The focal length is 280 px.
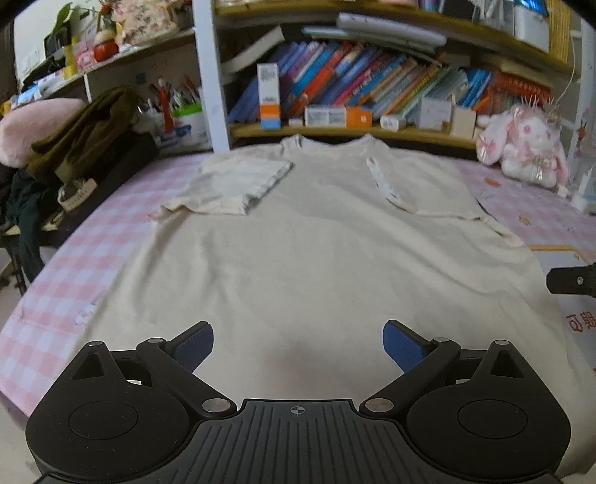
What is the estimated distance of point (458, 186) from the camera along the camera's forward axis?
1.264ft

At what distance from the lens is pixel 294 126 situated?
555 millimetres

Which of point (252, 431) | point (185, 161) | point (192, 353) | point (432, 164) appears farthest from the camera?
point (185, 161)

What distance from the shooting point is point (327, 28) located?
433 millimetres

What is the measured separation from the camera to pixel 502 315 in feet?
0.643

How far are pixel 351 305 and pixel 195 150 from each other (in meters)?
0.587

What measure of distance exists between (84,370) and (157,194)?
1.409 ft

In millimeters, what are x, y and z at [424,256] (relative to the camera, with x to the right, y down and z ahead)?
(132, 6, 269)

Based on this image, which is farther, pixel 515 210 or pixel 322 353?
pixel 515 210

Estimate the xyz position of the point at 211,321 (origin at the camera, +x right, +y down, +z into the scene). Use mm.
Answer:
(-74, 60, 223)

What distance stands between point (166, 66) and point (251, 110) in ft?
1.433

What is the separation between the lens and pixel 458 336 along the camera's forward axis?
0.631ft

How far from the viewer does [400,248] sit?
0.280 metres

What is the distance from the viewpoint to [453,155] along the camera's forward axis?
539mm

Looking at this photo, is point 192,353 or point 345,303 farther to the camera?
point 345,303

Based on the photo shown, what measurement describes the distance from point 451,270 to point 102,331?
349 millimetres

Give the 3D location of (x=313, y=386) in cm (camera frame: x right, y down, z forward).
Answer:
(1.0, 9.3, 17.5)

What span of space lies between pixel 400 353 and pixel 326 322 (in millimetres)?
106

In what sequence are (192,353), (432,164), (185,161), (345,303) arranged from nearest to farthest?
(192,353), (345,303), (432,164), (185,161)

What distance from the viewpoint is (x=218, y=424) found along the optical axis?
2.01 inches

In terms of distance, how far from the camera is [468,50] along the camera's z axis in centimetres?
46.9

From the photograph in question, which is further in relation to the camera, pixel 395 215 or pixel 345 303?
pixel 395 215

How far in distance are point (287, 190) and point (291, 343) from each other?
249 mm
